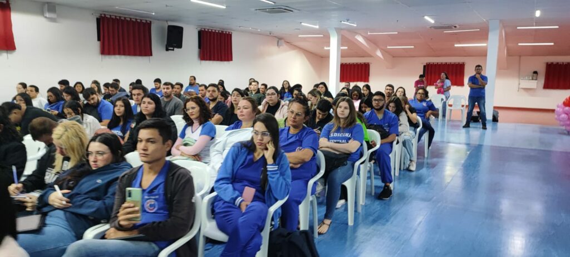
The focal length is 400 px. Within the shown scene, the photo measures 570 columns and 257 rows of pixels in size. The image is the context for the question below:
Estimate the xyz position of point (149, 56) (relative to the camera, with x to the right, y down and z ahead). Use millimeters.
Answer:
(-3605, -1910, 10695)

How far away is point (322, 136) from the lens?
3537mm

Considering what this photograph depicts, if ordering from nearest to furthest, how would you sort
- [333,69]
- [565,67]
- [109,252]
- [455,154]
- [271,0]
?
[109,252] < [455,154] < [271,0] < [333,69] < [565,67]

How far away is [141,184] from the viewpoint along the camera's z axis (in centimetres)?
185

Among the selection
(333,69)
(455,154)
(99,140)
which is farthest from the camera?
(333,69)

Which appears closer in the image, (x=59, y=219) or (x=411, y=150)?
(x=59, y=219)

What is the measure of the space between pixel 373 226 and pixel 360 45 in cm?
1211

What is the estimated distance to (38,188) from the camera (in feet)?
7.71

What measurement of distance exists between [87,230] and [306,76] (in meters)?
16.8

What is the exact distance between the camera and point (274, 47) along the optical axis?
51.6ft

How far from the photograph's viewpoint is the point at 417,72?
1789 cm

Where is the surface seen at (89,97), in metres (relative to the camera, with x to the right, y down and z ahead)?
(-2.36, -0.37, 4.86)

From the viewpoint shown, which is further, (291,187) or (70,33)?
(70,33)

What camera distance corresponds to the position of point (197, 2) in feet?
26.7

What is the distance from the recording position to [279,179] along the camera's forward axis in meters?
2.25

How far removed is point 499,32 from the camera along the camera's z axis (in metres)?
10.1

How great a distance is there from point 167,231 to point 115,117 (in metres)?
2.67

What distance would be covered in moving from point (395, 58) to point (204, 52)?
9.65 meters

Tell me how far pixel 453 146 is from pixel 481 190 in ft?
8.72

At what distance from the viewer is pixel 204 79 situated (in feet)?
41.1

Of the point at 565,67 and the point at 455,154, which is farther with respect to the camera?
the point at 565,67

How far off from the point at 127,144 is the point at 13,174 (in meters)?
1.02

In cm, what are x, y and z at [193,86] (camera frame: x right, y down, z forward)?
(-236, -109, 1037)
